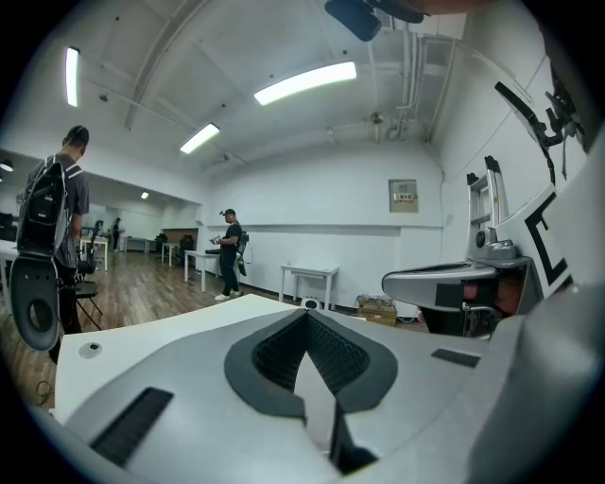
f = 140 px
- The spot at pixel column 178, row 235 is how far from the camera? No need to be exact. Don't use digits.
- four hundred fifteen centimetres
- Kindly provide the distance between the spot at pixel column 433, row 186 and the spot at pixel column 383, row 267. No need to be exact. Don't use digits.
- one hundred fifty-two centimetres
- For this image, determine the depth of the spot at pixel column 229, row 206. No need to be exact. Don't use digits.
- three hundred thirty-seven centimetres
